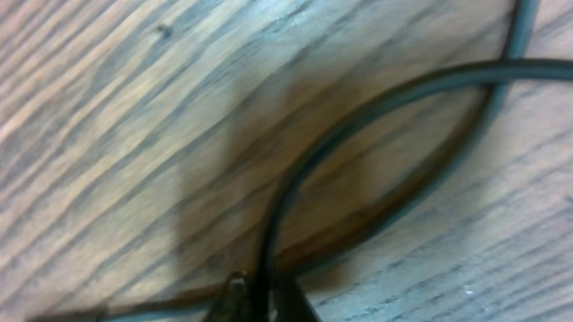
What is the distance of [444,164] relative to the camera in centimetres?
9.0

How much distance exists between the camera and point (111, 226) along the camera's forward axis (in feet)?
0.339

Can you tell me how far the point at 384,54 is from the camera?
0.087 meters

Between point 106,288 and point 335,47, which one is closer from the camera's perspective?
point 335,47

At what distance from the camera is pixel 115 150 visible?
9.8 cm

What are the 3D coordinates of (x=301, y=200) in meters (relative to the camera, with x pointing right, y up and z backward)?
(0.004, -0.011, -0.096)

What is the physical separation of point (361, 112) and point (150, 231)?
7.1cm

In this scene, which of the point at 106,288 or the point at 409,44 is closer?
the point at 409,44

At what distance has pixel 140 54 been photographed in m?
0.092

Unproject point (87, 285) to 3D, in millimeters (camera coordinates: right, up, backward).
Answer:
(-66, -42, -108)

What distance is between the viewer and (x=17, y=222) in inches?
4.20

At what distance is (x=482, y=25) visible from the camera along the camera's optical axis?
0.083 metres

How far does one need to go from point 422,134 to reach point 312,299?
0.186 feet

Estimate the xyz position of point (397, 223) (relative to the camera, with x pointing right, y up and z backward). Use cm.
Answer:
(3.0, -1.7, -9.5)

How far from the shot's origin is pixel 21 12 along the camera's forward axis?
0.305 feet

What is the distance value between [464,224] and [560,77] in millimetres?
42

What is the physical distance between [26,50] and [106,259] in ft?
0.220

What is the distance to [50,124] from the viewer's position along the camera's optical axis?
99 millimetres

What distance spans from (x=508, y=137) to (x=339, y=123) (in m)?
0.042
